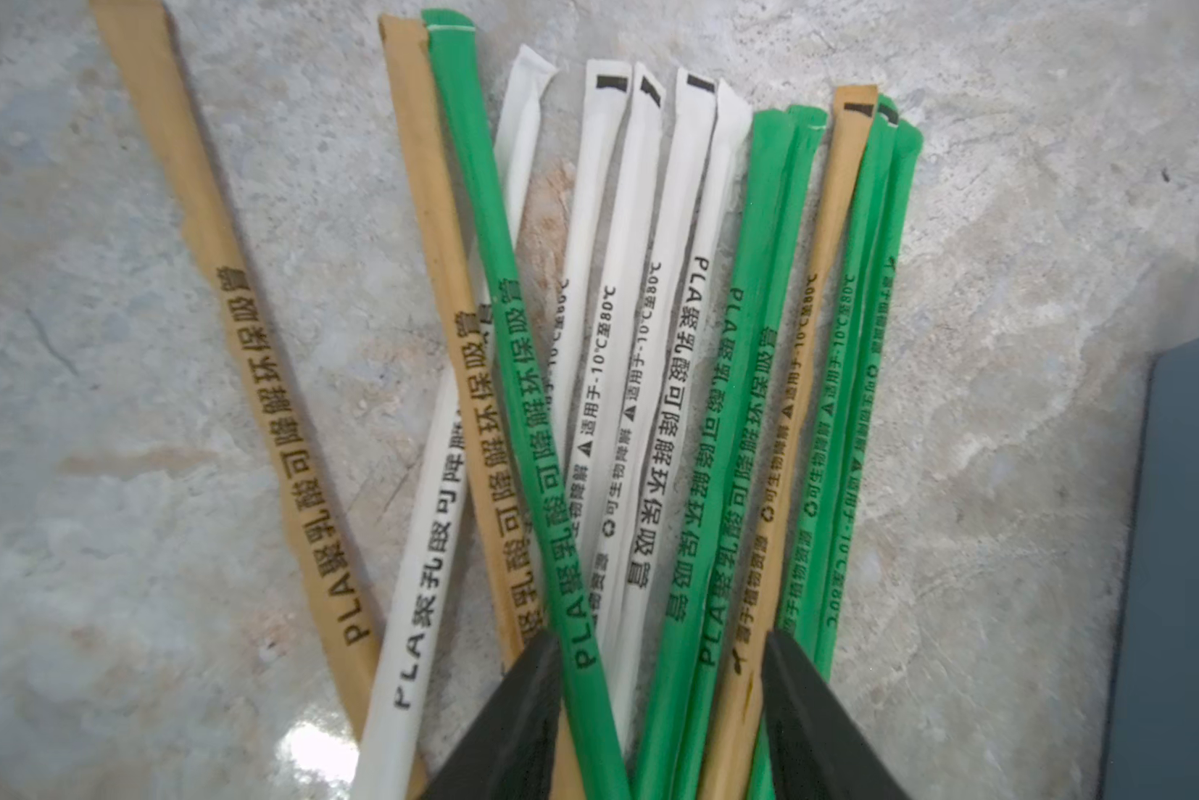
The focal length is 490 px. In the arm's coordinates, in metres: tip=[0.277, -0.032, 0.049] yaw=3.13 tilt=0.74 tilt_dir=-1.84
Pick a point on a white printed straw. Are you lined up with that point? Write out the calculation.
White printed straw: at (735, 115)
Spot straight below the gripper: (638, 610)
Offset right in the image ≈ 0.030 m
Offset up in the image ≈ 0.144 m
Image right, in the arm's axes = (cos(yaw), sin(yaw)) = (cos(3.13), sin(3.13)) = (-1.000, 0.012)
Image up, in the arm's axes = (-sin(yaw), cos(yaw)) = (-0.012, -1.000)
Move = offset right × image right + offset up × image up = 0.030 × (-1.000, 0.012) + 0.144 × (-0.012, -1.000) = (-0.032, -0.144) m
New position = tip + move = (0.277, -0.032) + (-0.032, -0.144) = (0.245, -0.176) m
Distance to move = √((-0.032)² + (-0.144)²) = 0.148 m
Lined up (within 0.02 m)? 0.148 ≥ 0.02, so no
